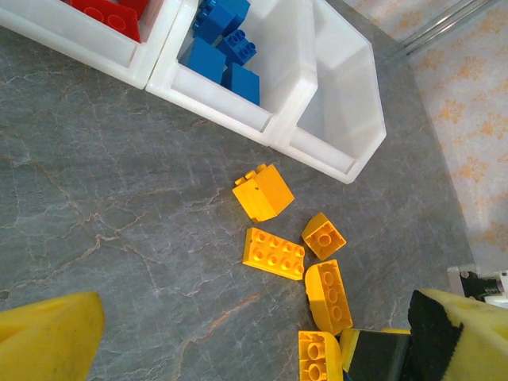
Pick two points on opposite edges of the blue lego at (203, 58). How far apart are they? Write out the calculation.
True size ≈ 3.4 cm
Edge pixels: (187, 49), (223, 69)
Apparent size = sqrt((223 - 187)^2 + (69 - 49)^2) = 41 px
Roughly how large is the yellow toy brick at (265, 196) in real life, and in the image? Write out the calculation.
True size ≈ 4.3 cm
Edge pixels: (249, 172), (277, 214)
Apparent size = sqrt((277 - 249)^2 + (214 - 172)^2) = 50 px
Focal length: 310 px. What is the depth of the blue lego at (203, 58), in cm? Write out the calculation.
Depth = focal length * true size / apparent size = 310 * 3.4 / 41 = 25.7 cm
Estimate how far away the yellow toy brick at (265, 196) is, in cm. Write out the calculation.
Depth = focal length * true size / apparent size = 310 * 4.3 / 50 = 26.7 cm
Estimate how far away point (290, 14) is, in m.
0.313
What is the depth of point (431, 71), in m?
0.742
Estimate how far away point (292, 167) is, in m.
0.348
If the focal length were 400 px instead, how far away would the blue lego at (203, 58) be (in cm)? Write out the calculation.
Depth = focal length * true size / apparent size = 400 * 3.4 / 41 = 33.2 cm
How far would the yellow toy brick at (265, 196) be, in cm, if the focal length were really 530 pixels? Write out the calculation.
Depth = focal length * true size / apparent size = 530 * 4.3 / 50 = 45.6 cm
